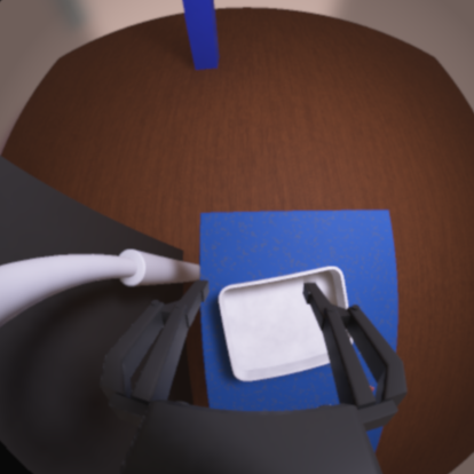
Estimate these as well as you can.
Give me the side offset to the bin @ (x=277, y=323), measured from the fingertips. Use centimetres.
4.7 to the right

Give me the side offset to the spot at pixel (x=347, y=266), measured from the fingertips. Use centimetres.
22.4 to the right

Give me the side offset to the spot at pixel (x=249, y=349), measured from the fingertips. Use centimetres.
1.9 to the left

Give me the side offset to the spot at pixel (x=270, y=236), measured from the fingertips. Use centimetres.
3.1 to the right

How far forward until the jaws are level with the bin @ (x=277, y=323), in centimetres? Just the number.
26.3

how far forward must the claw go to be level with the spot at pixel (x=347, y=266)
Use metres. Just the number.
0.325

